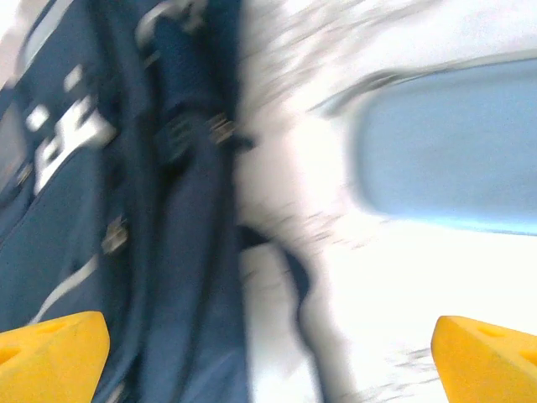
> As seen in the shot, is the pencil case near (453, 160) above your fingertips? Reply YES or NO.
YES.
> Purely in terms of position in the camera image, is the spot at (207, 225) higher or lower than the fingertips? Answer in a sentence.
In the camera image, the spot at (207, 225) appears higher than the fingertips.
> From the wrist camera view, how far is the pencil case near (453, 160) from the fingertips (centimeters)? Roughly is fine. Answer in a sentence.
The pencil case sits 13 centimeters from the gripper's fingertips.
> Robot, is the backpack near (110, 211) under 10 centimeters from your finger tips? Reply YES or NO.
NO.
